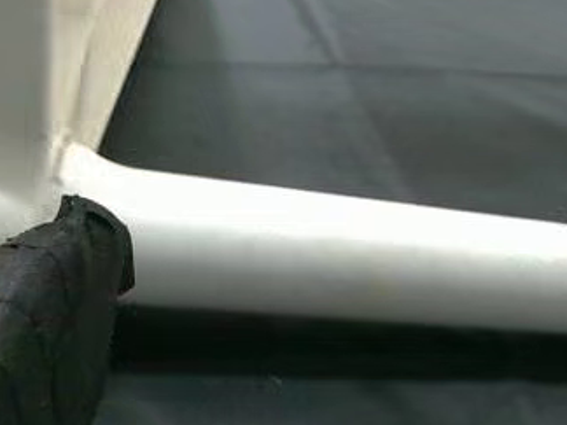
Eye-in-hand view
Where along the depth axis is the point at 273,58, counting from the camera? (in cm) Round it.
=> 43
In this image, which is closer: the point at 55,156 or the point at 56,345?
=> point at 56,345
Could you figure out which of the point at 210,298 and the point at 83,282 is farther away?
=> point at 210,298
Is the point at 70,313 in front of the point at 219,23, as seen from the camera?
=> Yes.
How much distance lies between the point at 273,58 and the point at 70,313, point to point? (in cm) Round it.
=> 36
what's the real distance the point at 56,345 to the point at 83,282
(in cm) Round it.
=> 1
